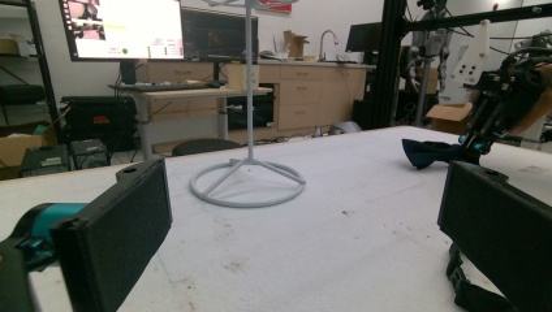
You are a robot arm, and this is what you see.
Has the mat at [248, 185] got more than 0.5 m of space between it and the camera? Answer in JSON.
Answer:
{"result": false}
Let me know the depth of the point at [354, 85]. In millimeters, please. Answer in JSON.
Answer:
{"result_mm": 3414}
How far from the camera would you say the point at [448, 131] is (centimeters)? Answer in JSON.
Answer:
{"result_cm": 207.8}
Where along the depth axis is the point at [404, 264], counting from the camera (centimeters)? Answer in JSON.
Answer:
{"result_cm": 20.7}
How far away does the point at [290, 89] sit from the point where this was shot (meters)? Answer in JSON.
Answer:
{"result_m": 2.983}
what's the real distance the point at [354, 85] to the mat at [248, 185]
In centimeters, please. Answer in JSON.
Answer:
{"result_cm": 334.8}
